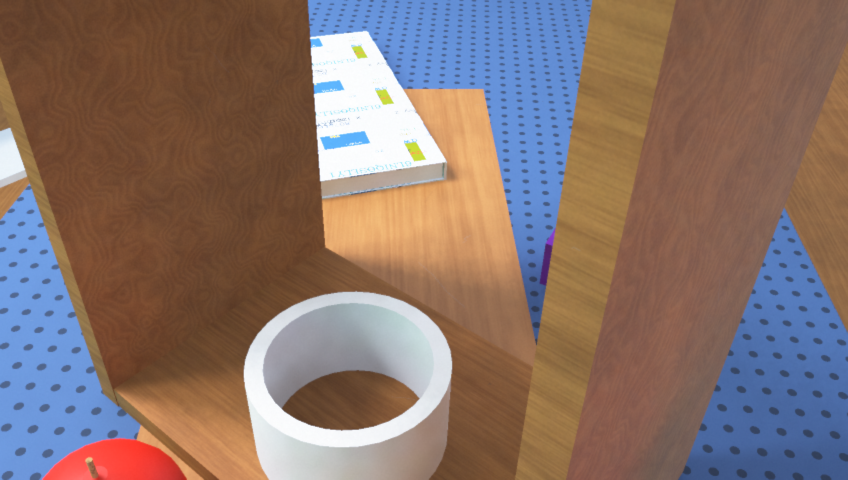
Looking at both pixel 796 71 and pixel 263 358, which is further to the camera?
pixel 263 358

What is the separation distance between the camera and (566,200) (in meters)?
0.145

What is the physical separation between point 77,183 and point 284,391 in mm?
137

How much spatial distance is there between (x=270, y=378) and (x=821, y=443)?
27.7 cm

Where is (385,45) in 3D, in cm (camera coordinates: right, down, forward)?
(-3.7, -18.5, 74.9)

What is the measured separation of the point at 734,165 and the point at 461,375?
0.244 m

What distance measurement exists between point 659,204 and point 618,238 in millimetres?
16

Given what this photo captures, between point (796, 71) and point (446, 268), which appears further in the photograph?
point (446, 268)

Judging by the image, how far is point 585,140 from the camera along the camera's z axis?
0.136 m

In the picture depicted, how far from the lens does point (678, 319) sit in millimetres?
215

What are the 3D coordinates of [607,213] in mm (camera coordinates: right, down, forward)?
(33, -5, 141)

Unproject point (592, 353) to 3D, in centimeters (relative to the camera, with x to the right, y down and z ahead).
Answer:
(3.4, 2.3, 16.1)

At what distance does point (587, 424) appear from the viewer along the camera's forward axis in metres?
0.181

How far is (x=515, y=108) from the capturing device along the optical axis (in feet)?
2.166

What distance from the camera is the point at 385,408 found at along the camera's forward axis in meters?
0.392

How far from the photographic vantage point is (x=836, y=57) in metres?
0.239

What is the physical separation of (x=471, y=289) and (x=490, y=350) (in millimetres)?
65

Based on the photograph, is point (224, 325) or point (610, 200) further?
point (224, 325)

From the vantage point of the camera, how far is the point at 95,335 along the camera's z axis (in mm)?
374

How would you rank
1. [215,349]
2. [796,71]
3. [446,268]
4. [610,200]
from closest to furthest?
[610,200], [796,71], [215,349], [446,268]

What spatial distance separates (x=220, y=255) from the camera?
16.49 inches

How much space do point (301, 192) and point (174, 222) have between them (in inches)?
3.40

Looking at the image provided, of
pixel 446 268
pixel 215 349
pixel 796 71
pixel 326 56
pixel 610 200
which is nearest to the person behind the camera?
pixel 610 200
